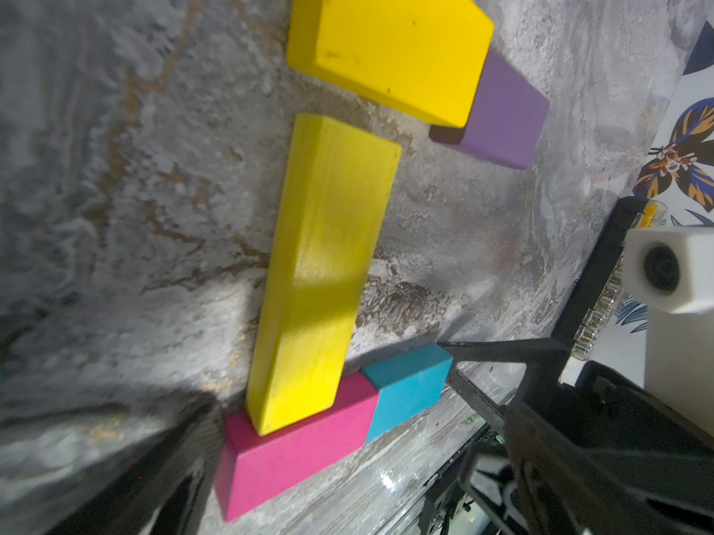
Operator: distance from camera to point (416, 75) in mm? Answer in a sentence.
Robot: Its depth is about 77 millimeters.
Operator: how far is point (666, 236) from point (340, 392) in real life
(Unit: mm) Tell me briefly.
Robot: 147 millimeters
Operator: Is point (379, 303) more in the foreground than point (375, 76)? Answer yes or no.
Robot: No
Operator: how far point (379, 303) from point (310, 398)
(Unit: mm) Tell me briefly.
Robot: Best guess: 45 millimeters.
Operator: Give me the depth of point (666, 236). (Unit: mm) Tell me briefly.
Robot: Roughly 121 millimeters.
